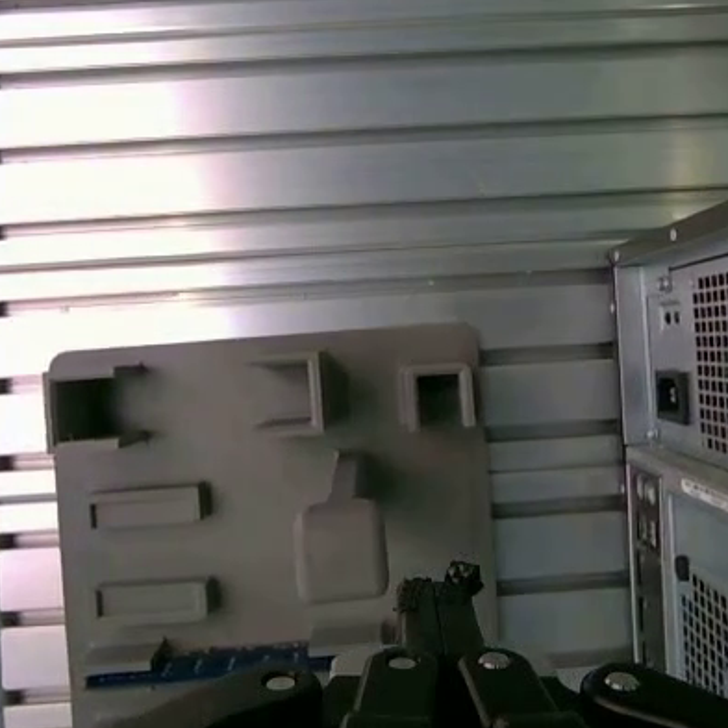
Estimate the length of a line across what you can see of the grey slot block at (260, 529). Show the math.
Actual size ≈ 21.6 cm
Edges: (62, 545), (489, 511)
Size in pixels = √((489 − 62)² + (545 − 511)²) = 428 px
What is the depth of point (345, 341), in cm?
37.5
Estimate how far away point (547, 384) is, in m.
0.382
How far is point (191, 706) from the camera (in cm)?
10.1
